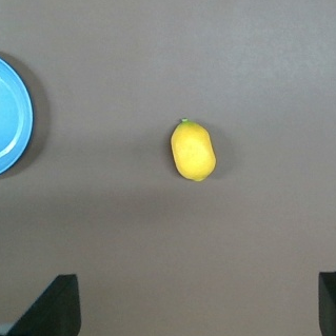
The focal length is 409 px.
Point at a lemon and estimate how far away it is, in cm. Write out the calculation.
Position in the image: (193, 151)
Edge pixels: (183, 118), (201, 180)
Span in the image = sqrt((201 - 183)^2 + (180 - 118)^2) = 65 px
Physical span: about 9.4 cm
Depth = focal length * physical span / span in the image = 409 * 9.4 / 65 = 59.1 cm
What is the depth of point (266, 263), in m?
0.650
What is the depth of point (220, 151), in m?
0.629
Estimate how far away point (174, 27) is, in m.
0.608
